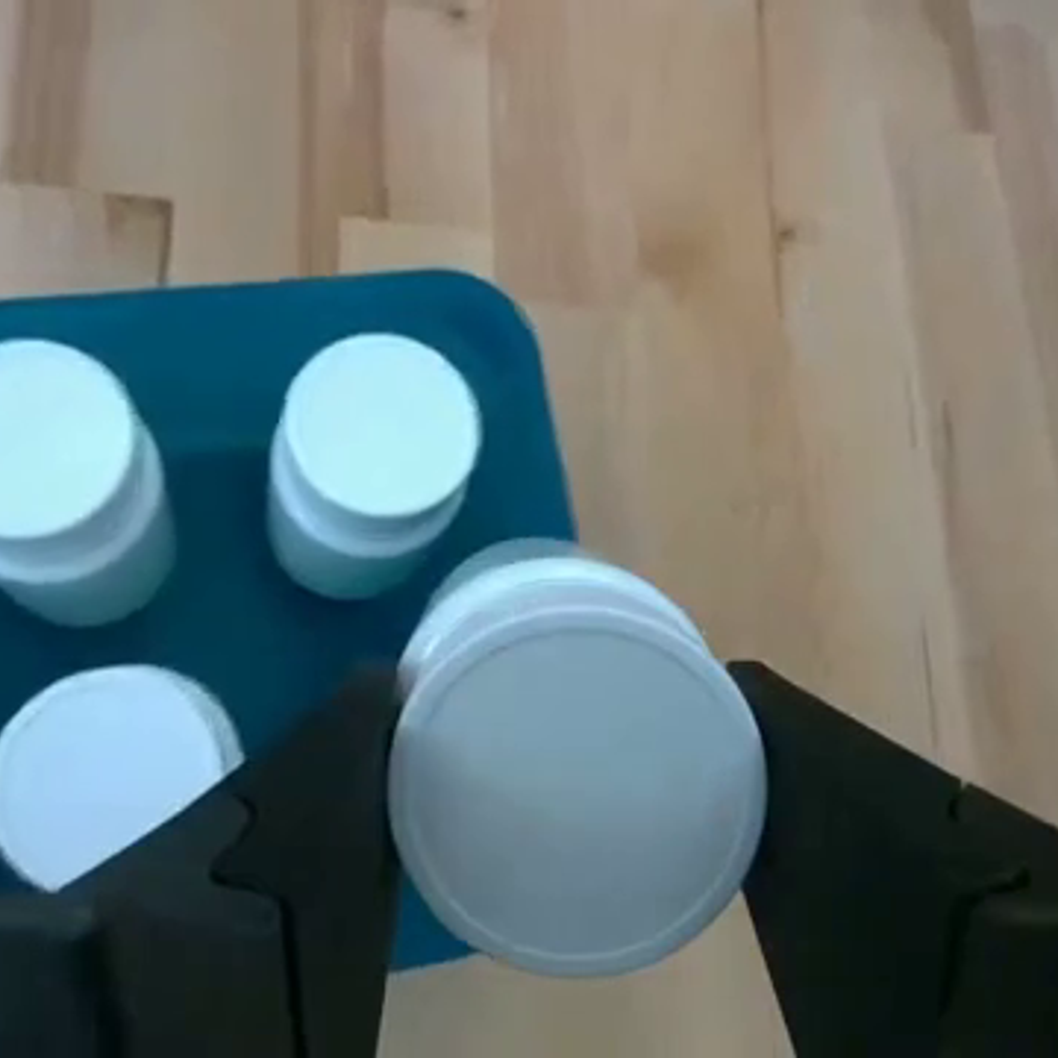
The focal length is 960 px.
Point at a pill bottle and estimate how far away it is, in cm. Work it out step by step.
Pixel: (574, 771)
Edge pixels: (395, 739), (766, 782)
Span in pixels = √((766 - 395)² + (782 - 739)²) = 373 px
Physical span ≈ 3.5 cm
Distance from the camera = focal length · physical span / span in pixels = 960 · 3.5 / 373 = 9.0 cm
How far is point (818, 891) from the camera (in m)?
0.080
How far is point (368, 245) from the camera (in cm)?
26.2
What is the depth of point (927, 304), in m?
0.300
